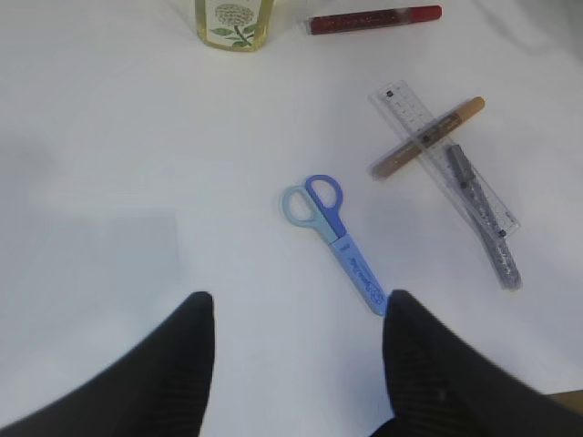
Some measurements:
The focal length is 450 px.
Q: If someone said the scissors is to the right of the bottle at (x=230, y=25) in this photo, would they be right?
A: yes
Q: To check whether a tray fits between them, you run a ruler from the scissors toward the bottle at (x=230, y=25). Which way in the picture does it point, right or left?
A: left
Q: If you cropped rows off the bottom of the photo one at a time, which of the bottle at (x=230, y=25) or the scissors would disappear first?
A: the scissors
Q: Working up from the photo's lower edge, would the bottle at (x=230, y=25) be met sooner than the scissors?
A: no
